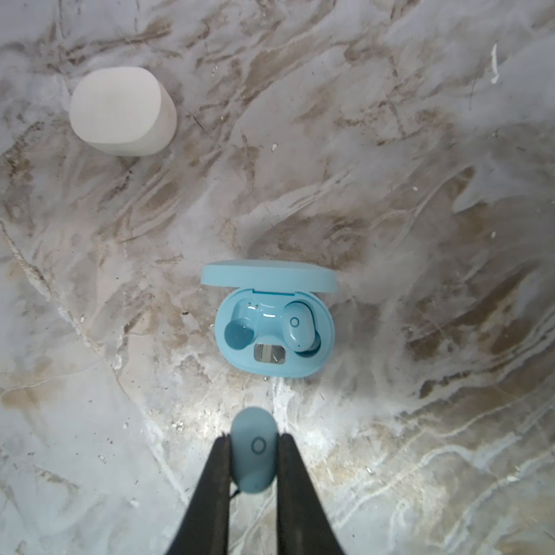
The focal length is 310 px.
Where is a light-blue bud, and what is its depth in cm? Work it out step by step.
Pixel: (252, 461)
Edge pixels: (231, 450), (276, 450)
Size in pixels = 276 − 231 = 45 px
Actual size ≈ 1.2 cm
Distance from the camera = focal length × actual size / size in pixels = 310 × 1.2 / 45 = 8.3 cm
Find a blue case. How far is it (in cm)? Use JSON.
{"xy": [270, 373], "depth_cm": 15.1}
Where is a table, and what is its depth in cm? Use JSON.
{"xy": [490, 216], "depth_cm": 14.7}
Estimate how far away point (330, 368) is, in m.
0.16
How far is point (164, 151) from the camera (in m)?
0.19
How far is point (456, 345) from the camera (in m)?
0.15
